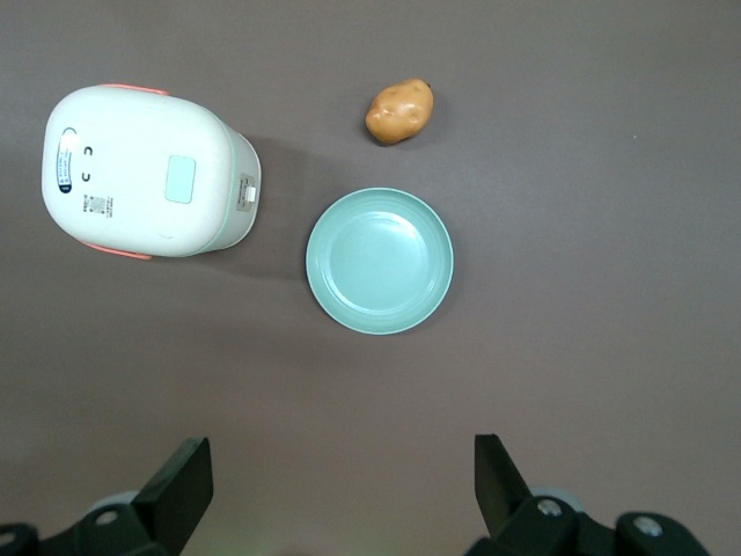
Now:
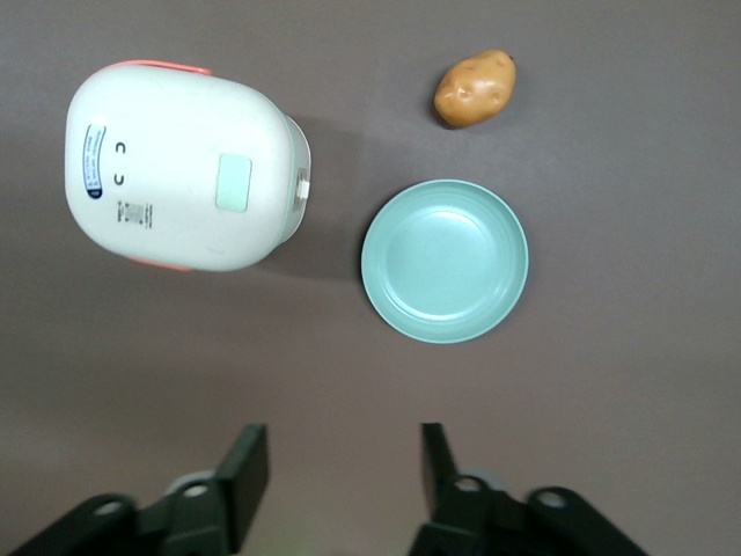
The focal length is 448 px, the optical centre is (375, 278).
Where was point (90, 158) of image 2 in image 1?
[63, 159]
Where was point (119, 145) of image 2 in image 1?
[87, 149]
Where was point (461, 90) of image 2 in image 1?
[385, 111]
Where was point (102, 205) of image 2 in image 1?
[71, 198]
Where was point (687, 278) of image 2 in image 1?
[599, 275]
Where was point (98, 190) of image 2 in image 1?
[68, 186]
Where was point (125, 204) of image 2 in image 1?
[90, 197]
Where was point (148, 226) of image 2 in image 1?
[109, 215]
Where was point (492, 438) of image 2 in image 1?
[432, 427]
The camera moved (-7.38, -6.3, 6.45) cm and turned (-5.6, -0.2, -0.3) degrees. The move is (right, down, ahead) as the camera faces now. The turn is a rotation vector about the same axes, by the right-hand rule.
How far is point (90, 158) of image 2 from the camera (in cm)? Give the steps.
In image 1: (63, 159)
Lens distortion: small
Corrected for the turn = (63, 159) rotated by (5.6, 0.2, 0.3) degrees = (56, 109)
Shift in y = 109 - 158 = -49 px
Pixels from centre = 109 - 278 = -169 px
Depth = (focal length · move down - pixels from centre · move ahead) / shift = (448 · (-6.3) - (-169) · 6.45) / (-49) = (-2822.4 - (-1090.05)) / (-49) = -1732.35 / (-49) = 35.4 cm
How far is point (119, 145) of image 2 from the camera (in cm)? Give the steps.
In image 1: (87, 149)
Lens distortion: small
Corrected for the turn = (87, 149) rotated by (5.6, 0.2, 0.3) degrees = (80, 99)
Shift in y = 99 - 145 = -46 px
Pixels from centre = 99 - 278 = -179 px
Depth = (focal length · move down - pixels from centre · move ahead) / shift = (448 · (-6.3) - (-179) · 6.45) / (-46) = (-2822.4 - (-1154.55)) / (-46) = -1667.85 / (-46) = 36.3 cm
